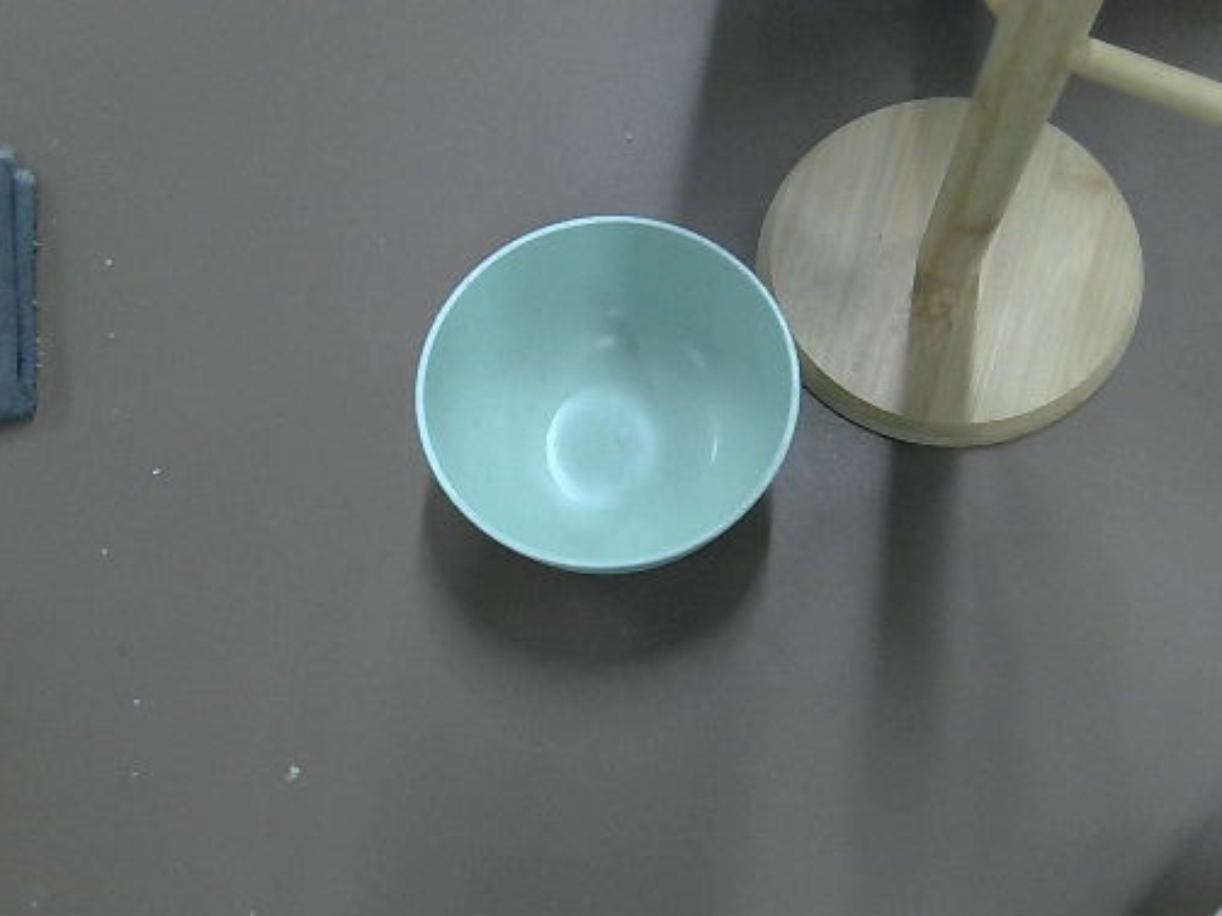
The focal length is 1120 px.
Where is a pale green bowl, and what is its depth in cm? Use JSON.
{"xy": [608, 375], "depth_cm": 43.6}
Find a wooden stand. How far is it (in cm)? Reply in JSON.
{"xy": [948, 253], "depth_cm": 41.7}
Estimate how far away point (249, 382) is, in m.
0.46
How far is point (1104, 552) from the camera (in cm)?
42.0
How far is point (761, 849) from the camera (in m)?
0.40
